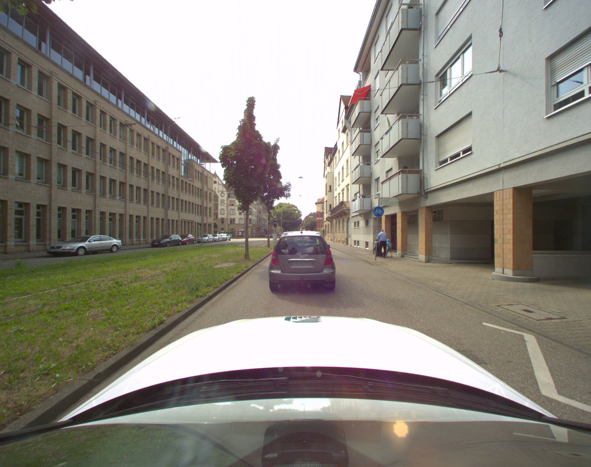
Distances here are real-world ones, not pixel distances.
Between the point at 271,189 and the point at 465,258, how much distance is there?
1486cm

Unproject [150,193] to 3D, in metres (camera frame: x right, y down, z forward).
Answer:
(-20.16, -5.14, 29.87)

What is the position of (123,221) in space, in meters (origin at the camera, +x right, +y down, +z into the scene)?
(-19.86, -1.24, 24.94)

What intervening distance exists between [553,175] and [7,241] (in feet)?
91.8

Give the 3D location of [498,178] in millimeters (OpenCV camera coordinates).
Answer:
(6357, -1695, 7074)

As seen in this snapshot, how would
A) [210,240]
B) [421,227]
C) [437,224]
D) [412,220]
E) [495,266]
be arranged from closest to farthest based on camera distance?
1. [495,266]
2. [421,227]
3. [437,224]
4. [412,220]
5. [210,240]

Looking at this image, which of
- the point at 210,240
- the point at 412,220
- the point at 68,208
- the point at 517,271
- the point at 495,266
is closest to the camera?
the point at 517,271

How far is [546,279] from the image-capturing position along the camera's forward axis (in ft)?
20.9

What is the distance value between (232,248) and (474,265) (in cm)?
1886

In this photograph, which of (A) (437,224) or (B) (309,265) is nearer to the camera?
(B) (309,265)

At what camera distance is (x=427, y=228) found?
1113cm

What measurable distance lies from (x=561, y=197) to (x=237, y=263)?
1478 centimetres

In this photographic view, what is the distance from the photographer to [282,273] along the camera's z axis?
5523mm

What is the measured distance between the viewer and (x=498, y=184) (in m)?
7.04

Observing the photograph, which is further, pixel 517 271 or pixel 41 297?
pixel 517 271

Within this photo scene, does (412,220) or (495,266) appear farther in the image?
(412,220)

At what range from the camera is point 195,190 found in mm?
42580

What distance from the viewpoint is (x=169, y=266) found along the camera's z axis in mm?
9940

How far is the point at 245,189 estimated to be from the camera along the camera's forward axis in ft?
36.9

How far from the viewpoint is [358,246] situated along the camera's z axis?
23.8 meters

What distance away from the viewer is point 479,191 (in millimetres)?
7818

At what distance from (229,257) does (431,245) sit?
10.8 meters

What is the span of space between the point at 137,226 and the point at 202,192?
19.1 meters
